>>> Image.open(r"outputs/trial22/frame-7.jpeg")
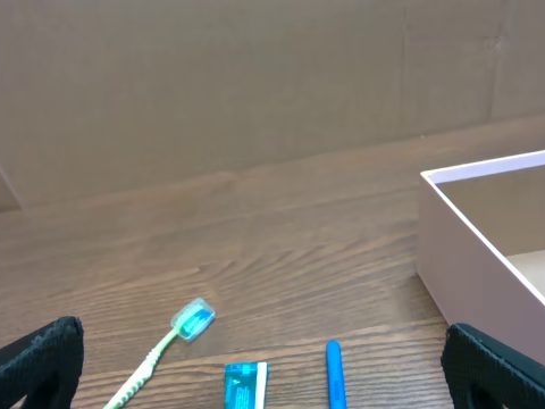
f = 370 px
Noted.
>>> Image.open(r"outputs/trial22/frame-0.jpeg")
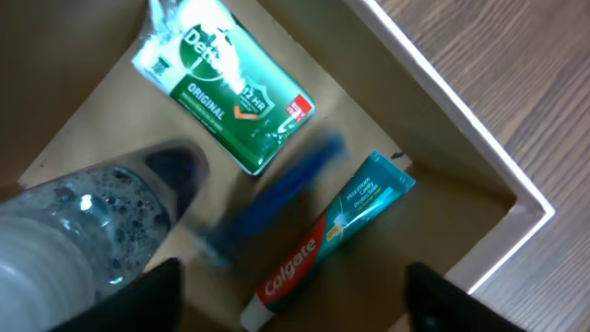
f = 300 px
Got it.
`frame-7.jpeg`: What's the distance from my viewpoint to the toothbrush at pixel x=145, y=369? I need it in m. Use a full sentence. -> From the lens, the toothbrush at pixel x=145, y=369 is about 0.288m away.
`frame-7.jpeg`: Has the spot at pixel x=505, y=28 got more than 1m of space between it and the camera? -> No.
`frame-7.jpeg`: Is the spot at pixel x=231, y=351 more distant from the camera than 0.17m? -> Yes.
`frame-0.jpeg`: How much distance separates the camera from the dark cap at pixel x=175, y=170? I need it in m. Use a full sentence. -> The photo places the dark cap at pixel x=175, y=170 at a depth of 0.145m.
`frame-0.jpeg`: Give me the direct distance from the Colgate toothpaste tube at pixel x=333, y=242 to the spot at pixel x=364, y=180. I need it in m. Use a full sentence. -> A string stretched from the Colgate toothpaste tube at pixel x=333, y=242 to the spot at pixel x=364, y=180 would measure 0.045m.
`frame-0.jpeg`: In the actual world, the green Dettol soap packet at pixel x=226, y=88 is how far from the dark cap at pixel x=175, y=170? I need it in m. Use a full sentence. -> The real-world distance between the green Dettol soap packet at pixel x=226, y=88 and the dark cap at pixel x=175, y=170 is approximately 0.049m.
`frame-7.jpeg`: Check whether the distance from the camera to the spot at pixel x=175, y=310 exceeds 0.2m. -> Yes.
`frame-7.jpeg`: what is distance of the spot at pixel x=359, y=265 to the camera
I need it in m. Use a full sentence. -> The spot at pixel x=359, y=265 is at a depth of 0.365m.
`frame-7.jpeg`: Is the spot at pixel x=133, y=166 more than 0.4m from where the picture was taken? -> Yes.
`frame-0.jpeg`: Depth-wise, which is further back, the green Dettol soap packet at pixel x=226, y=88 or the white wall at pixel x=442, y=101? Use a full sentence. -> Of the green Dettol soap packet at pixel x=226, y=88 and the white wall at pixel x=442, y=101, the camera is farther from the green Dettol soap packet.
